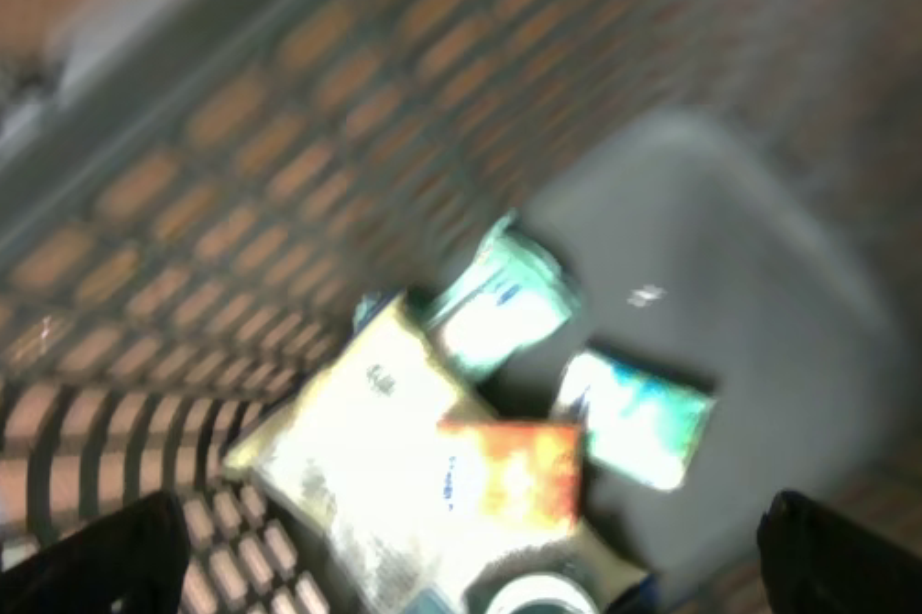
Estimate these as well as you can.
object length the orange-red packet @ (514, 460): 7.1 cm.
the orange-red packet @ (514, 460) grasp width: 5.0 cm.
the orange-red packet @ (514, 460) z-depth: 29.0 cm.
